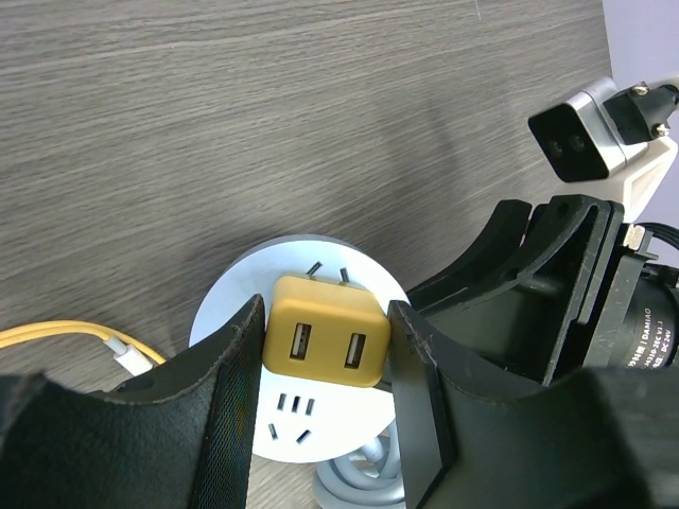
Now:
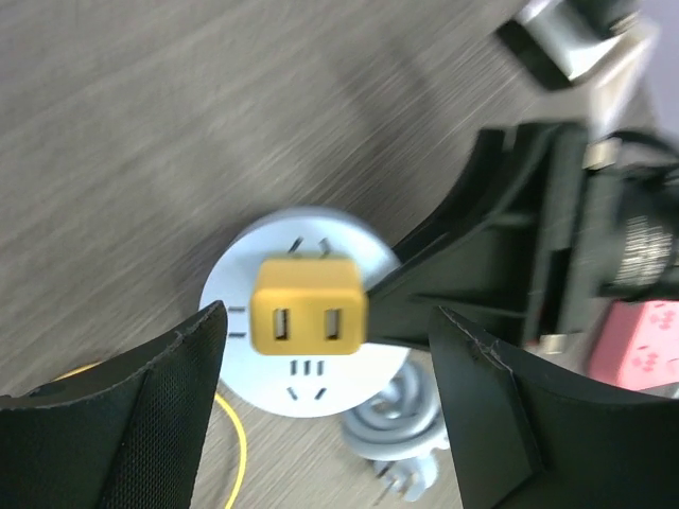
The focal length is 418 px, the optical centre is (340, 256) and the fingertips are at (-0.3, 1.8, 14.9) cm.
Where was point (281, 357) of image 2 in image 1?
[288, 380]
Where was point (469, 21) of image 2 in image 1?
[501, 107]
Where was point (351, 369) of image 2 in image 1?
[343, 413]
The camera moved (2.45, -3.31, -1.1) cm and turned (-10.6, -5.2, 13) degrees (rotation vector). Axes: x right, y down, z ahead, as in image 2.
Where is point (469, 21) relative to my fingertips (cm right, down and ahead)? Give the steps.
Match in image 1: (501, 107)
Lens distortion: small
With the camera's turn undone = (501, 107) rotated by (10.6, 5.2, -13) degrees = (512, -38)
Shift in y = -38 − 21 = -59 px
Pixels from centre = -38 − 256 = -294 px
Depth = (focal length × move down − pixels from centre × move ahead) ÷ shift = (418 × (-3.31) − (-294) × (-1.1)) ÷ (-59) = (-1383.58 − 323.4) ÷ (-59) = -1706.98 ÷ (-59) = 28.9 cm
Right of the camera ≈ 9.0 cm
Down from the camera ≈ -16.5 cm
From the fingertips = (right, down, depth) − fingertips = (9.0, -16.5, 28.9) − (-0.3, 1.8, 14.9) = (9.3, -18.3, 14.0) cm
Would closing now pinch that exact spot? no
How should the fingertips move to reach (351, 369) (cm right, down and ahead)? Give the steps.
Match in image 1: (343, 413)
Lens distortion: small
With the camera's turn undone = (343, 413) rotated by (10.6, 5.2, -13) degrees = (405, 322)
Shift in x = 405 − 351 = 54 px
Pixels from centre = 405 − 340 = 65 px
Depth = (focal length × move right − pixels from centre × move ahead) ÷ shift = (418 × 2.45 − 65 × (-1.1)) ÷ 54 = (1024.1 − (-71.5)) ÷ 54 = 1095.6 ÷ 54 = 20.3 cm
Right of the camera = (x − centre x) × depth ÷ focal length = (351 − 340) × 20.3 ÷ 418 = 0.5 cm
Down from the camera = (y − centre y) × depth ÷ focal length = (369 − 256) × 20.3 ÷ 418 = 5.5 cm
From the fingertips = (right, down, depth) − fingertips = (0.5, 5.5, 20.3) − (-0.3, 1.8, 14.9) = (0.8, 3.7, 5.4) cm
Would closing now pinch that exact spot? no
